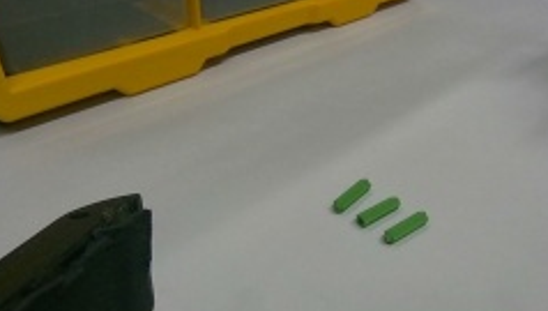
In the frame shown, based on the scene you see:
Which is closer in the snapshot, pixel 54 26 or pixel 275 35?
pixel 54 26

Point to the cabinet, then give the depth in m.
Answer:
[146, 1], 0.316 m

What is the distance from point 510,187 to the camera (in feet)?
0.83

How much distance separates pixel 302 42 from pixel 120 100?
15.1 cm

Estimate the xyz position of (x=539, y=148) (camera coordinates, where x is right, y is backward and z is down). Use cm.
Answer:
(16.0, -28.3, -0.5)

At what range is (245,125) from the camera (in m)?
0.30

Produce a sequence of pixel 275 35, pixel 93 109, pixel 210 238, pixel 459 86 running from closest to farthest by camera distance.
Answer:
pixel 210 238, pixel 93 109, pixel 459 86, pixel 275 35

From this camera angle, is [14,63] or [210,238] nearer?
[210,238]

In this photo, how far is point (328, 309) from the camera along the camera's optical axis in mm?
188

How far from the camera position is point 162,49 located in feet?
1.05

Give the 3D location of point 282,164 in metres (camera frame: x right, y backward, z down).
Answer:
(0.005, -0.266, 0.005)

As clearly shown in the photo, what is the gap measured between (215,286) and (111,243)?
0.13 m

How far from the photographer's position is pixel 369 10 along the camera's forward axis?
0.45 m

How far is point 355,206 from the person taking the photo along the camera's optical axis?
0.24 meters

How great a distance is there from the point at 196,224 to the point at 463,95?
0.21 m

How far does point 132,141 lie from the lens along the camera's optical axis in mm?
281

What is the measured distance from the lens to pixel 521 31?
44.3cm

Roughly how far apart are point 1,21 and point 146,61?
0.242 ft
